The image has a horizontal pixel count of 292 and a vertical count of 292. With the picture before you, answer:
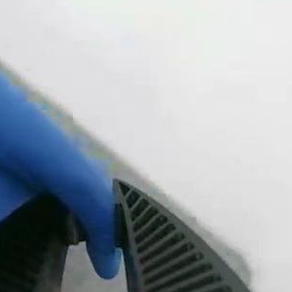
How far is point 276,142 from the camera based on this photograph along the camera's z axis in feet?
1.998

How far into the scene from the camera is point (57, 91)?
603 millimetres

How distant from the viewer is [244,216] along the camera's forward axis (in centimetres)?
67.0

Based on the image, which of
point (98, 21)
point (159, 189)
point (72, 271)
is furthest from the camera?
point (159, 189)

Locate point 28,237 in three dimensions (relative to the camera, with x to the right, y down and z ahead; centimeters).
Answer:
(-2.9, 2.2, 10.6)

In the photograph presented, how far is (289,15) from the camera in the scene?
539 mm

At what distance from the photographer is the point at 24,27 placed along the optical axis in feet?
1.853

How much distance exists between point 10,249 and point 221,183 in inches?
22.37

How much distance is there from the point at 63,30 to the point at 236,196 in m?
0.346

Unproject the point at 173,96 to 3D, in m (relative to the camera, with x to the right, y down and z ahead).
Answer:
(0.038, -0.069, 0.597)

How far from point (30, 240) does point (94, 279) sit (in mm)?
408

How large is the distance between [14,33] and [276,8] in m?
0.342

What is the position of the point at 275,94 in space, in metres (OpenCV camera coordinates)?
(0.173, -0.069, 0.582)

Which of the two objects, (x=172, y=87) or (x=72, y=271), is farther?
(x=172, y=87)

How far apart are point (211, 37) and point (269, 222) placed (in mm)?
294

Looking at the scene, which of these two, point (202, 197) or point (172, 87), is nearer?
point (172, 87)

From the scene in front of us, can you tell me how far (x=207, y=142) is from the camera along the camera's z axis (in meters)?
0.622

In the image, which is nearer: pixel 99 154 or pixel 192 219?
pixel 99 154

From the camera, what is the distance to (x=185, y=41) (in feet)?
1.842

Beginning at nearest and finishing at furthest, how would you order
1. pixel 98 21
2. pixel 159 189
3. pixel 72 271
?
1. pixel 72 271
2. pixel 98 21
3. pixel 159 189

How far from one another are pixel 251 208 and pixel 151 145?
0.586ft

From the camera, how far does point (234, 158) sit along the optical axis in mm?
628

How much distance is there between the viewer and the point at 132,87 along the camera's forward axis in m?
0.597
